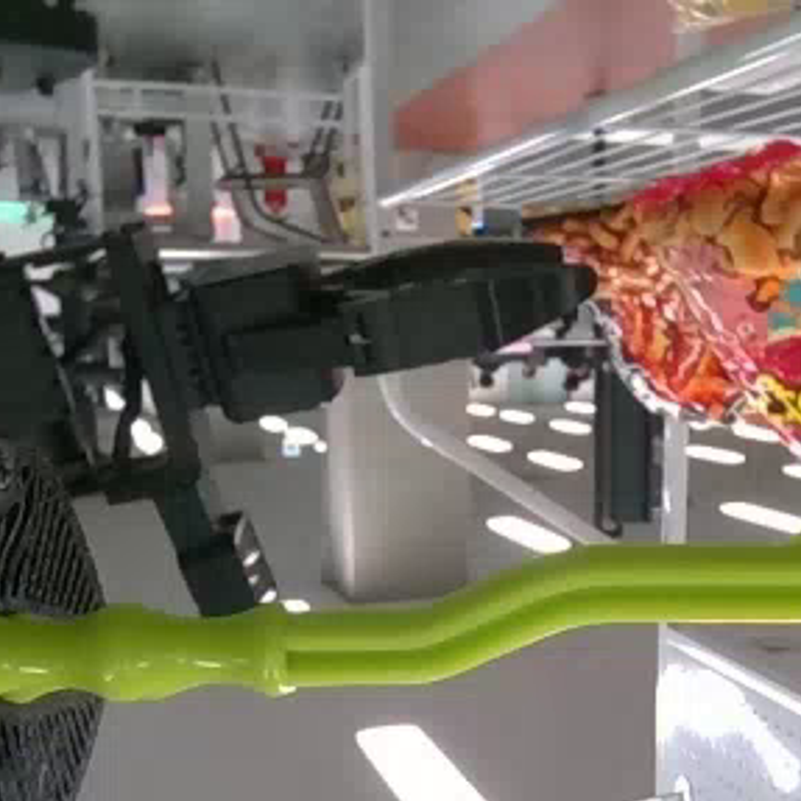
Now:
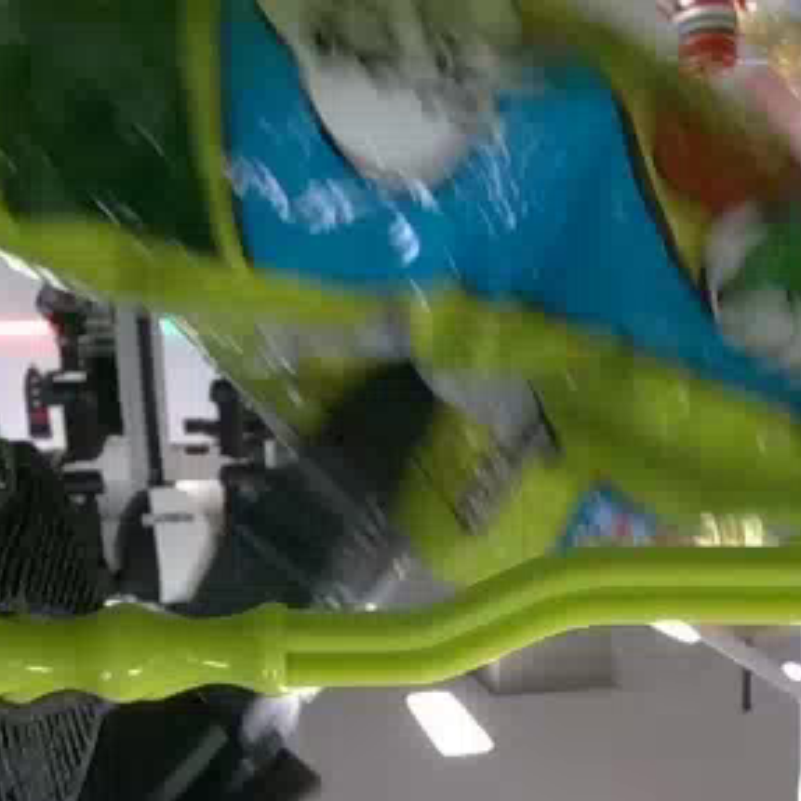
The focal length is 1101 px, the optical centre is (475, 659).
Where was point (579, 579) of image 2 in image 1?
moved
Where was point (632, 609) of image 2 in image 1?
moved
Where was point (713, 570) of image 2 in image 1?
moved
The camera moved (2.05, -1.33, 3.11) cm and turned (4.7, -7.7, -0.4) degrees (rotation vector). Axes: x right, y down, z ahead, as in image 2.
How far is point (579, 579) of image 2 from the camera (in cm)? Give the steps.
Same point in image 1: it moved, so can't triangulate
Depth by eye ≈ 13.9 cm
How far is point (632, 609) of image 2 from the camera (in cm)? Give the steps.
Same point in image 1: it moved, so can't triangulate
Depth by eye ≈ 13.9 cm
